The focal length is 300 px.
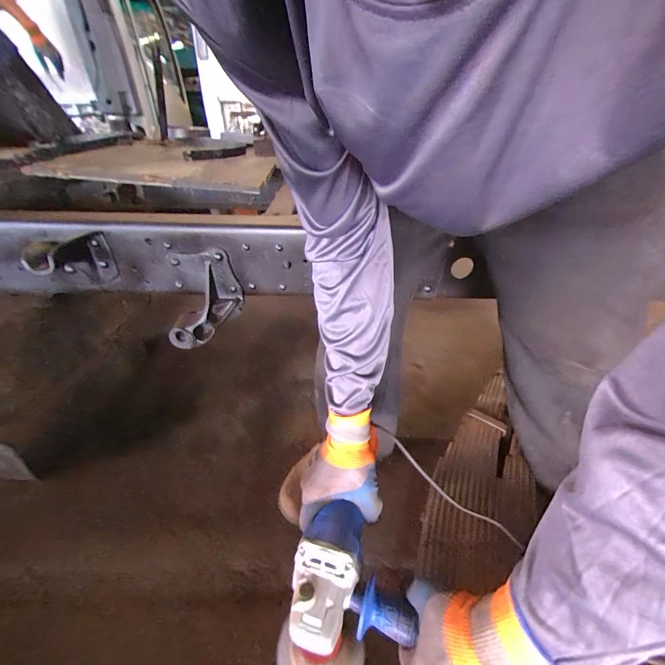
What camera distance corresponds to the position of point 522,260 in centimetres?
46.5

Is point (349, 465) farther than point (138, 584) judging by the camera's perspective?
No

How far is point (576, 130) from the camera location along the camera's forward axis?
0.15 meters

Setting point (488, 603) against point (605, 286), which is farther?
point (605, 286)

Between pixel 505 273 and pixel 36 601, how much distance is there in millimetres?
927

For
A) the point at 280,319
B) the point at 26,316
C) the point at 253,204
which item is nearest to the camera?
the point at 26,316

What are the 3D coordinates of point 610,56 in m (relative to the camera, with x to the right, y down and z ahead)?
(0.116, -0.115, 0.126)

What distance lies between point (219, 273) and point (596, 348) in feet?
2.32

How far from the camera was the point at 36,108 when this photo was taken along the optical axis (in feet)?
5.54

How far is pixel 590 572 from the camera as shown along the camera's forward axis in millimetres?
173

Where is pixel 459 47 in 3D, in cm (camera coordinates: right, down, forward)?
(5.1, -11.5, 12.2)

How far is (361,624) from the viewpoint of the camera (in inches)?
10.81

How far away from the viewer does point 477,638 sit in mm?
212

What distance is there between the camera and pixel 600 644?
0.17 metres

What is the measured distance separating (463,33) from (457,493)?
69.6cm

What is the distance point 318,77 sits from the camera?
0.539 ft

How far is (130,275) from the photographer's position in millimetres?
749

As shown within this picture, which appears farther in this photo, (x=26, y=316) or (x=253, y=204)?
(x=253, y=204)

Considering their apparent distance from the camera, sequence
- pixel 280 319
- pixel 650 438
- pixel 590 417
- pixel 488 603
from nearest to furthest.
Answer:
1. pixel 650 438
2. pixel 590 417
3. pixel 488 603
4. pixel 280 319

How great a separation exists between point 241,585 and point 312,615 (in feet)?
1.24

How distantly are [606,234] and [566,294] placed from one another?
0.281 ft

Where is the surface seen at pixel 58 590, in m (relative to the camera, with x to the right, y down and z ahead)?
(-0.472, 0.444, 0.520)

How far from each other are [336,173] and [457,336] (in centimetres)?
97.3
